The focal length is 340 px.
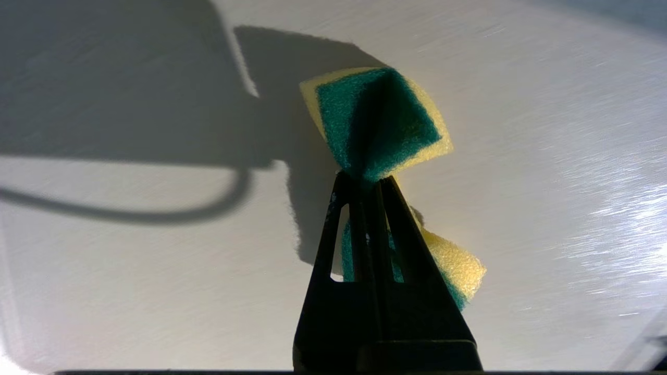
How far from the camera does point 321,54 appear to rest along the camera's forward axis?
0.12m

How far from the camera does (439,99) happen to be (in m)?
0.13

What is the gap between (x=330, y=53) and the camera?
4.91 inches
